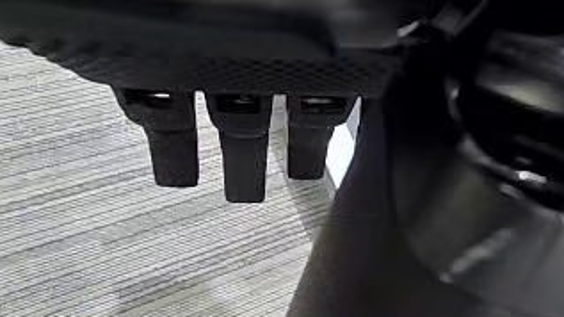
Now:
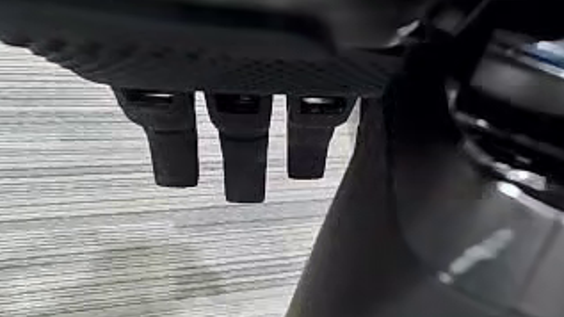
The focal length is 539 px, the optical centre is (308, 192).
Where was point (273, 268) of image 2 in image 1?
[215, 260]
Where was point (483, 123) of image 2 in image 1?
on the gripper
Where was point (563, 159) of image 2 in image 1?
on the gripper
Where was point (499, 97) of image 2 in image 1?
on the gripper
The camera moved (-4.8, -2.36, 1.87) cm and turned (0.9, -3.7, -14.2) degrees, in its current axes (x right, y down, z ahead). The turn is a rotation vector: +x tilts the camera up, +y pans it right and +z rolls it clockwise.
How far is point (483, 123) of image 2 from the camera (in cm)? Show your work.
Same point in image 1: it moves with the camera, so can't triangulate
Depth ≈ 6.6 cm
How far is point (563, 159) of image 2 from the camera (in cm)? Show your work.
Same point in image 1: it moves with the camera, so can't triangulate
Depth ≈ 6.5 cm
